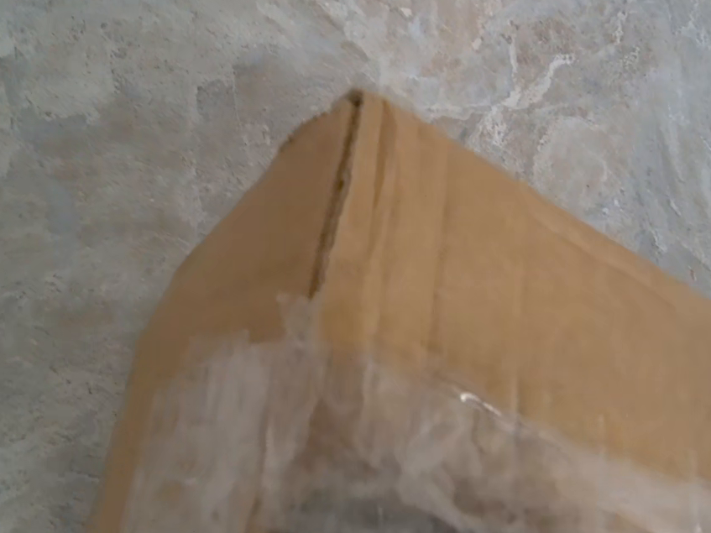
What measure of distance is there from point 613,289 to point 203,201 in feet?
0.58

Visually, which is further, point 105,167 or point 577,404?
point 105,167

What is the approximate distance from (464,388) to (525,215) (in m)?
0.04

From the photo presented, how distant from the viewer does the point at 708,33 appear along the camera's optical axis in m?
0.54

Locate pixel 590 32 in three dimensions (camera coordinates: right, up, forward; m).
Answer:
(0.178, 0.164, 0.437)

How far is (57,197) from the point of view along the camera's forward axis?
0.719 ft

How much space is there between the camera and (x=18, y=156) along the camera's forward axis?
21.6 centimetres

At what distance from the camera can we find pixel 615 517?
0.10m

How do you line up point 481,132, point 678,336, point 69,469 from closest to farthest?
1. point 678,336
2. point 69,469
3. point 481,132

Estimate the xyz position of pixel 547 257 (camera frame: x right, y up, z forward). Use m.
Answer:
(0.040, 0.001, 0.118)

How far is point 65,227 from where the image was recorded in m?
0.22

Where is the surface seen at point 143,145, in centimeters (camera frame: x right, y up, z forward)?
(-8.8, 4.6, 24.1)

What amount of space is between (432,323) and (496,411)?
0.063 feet

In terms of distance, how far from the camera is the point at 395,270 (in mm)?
91

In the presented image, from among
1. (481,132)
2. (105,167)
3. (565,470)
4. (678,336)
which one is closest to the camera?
(565,470)

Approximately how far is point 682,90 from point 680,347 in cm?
44.3

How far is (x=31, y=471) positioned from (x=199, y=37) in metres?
0.18

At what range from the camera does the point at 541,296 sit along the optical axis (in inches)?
4.42

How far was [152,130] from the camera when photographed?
24.5 cm

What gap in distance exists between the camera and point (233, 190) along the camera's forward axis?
25.7 cm

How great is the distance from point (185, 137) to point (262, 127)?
0.04 metres

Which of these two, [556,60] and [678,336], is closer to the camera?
[678,336]

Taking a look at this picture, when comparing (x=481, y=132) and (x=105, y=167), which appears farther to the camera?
(x=481, y=132)
